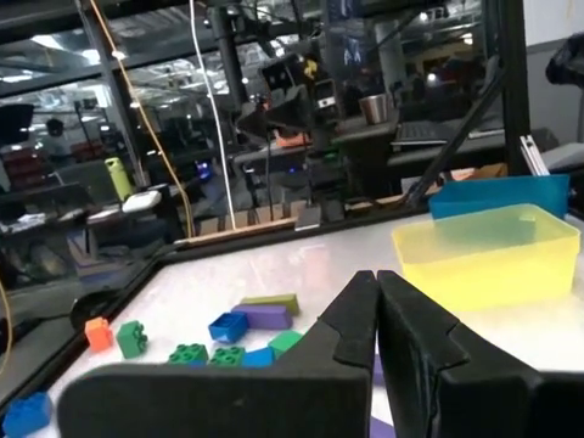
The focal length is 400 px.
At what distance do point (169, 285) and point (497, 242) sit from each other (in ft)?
1.732

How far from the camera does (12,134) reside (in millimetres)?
3421

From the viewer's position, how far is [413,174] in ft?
3.527

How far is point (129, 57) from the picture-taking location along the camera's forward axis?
10.987 feet

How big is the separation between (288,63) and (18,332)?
339.4cm

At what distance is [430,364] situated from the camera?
0.059 meters

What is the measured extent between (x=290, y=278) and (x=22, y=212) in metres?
2.903

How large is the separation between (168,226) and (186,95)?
1.524 m

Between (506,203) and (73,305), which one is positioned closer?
(506,203)

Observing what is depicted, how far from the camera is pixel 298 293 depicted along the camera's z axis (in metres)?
0.544

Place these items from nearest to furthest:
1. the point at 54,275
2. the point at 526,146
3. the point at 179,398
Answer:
the point at 179,398
the point at 526,146
the point at 54,275

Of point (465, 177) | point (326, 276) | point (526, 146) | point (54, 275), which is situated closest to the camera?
point (326, 276)

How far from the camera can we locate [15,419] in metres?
0.404

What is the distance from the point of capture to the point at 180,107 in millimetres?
3432

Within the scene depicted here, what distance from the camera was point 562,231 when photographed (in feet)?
1.333

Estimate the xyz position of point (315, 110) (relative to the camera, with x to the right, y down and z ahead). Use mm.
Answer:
(34, -151, 547)

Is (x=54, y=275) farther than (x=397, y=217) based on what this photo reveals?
Yes

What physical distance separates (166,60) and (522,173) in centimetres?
320.8

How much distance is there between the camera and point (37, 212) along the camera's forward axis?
9.089ft

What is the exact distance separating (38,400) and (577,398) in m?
0.509

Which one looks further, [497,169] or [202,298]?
[497,169]

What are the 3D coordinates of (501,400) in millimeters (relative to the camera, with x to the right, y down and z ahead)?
(21, 18, 37)

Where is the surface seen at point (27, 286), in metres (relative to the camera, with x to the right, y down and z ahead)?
(-2.113, 0.545, 3.341)
